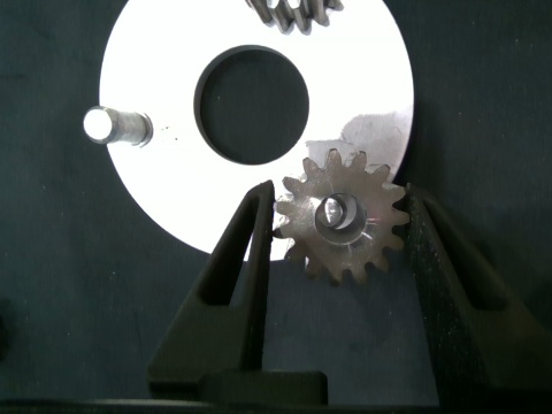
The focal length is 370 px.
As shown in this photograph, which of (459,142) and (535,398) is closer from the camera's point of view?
(535,398)

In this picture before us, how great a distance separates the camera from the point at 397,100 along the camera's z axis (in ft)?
0.495

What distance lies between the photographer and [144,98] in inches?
6.62

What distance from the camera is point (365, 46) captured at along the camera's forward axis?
0.150 metres

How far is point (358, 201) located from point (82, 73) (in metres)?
0.144

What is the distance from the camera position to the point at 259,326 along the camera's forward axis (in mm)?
83

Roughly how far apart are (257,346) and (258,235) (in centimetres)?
2.7

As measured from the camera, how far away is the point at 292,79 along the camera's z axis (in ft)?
0.529

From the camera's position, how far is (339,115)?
155mm

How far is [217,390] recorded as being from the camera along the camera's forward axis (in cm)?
6.2

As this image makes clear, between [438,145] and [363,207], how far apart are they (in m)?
0.069

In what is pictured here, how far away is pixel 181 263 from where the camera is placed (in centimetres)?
18.4

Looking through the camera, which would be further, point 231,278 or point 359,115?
point 359,115

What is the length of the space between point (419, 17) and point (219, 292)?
0.454 feet

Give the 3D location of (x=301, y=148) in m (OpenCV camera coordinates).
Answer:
(0.011, -0.025, 0.160)

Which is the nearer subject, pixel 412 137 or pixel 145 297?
pixel 412 137

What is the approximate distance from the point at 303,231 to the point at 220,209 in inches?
2.62

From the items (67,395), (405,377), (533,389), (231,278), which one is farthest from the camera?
(67,395)

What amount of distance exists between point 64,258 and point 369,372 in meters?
0.161

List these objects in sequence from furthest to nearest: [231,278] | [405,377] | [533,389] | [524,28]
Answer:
[405,377] > [524,28] > [231,278] > [533,389]

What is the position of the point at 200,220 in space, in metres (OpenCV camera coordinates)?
(-0.034, 0.006, 0.173)

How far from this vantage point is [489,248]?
16.1 centimetres

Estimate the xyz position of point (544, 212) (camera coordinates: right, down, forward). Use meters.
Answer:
(0.119, 0.002, 0.155)
